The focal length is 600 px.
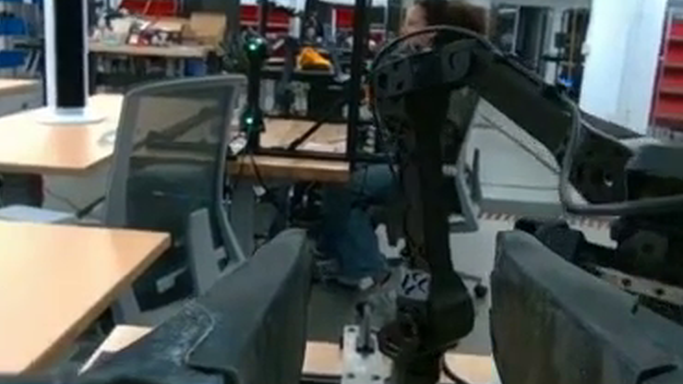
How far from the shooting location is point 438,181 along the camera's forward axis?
0.64 meters

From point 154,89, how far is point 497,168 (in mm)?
3783

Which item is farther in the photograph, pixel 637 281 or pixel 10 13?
pixel 10 13

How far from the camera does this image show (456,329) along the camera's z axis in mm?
647

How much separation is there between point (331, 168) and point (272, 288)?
2008mm

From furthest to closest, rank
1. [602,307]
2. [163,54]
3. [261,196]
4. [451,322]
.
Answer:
[163,54]
[261,196]
[451,322]
[602,307]

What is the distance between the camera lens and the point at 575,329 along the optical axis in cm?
7.0

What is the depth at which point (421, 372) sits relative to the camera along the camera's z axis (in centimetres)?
67.5

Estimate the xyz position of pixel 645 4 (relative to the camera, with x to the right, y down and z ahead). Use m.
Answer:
(2.291, -1.412, 4.383)

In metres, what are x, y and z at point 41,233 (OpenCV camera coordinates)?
(-0.621, 0.085, 1.247)

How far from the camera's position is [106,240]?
1236mm

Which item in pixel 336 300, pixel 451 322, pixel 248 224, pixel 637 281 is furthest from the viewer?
pixel 336 300

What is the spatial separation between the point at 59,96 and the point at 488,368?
232.7 cm

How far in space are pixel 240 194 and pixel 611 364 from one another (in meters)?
2.23

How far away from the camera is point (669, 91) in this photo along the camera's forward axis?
4583 millimetres

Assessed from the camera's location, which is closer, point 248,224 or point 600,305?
point 600,305

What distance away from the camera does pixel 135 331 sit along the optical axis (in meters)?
0.85

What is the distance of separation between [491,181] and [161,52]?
2.58 metres

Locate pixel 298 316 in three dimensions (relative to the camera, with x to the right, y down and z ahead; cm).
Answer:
(-0.7, 1.9, 9.2)

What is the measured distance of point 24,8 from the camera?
4.70 m

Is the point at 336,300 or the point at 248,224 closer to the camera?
the point at 248,224

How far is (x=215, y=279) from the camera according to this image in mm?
1720

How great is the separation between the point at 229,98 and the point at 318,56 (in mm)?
1735
